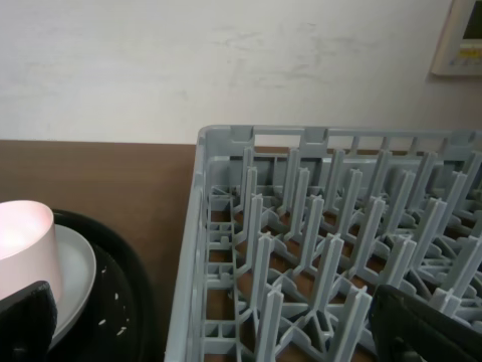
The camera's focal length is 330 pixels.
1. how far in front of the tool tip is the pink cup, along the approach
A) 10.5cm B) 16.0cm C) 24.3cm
B
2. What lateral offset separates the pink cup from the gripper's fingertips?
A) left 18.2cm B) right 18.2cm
A
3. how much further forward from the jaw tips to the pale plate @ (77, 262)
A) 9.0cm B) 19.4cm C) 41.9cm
B
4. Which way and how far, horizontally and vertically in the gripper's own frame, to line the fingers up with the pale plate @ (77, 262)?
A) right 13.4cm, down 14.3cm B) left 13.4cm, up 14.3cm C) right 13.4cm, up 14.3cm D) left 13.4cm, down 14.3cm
D
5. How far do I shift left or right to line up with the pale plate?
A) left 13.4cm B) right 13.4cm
A
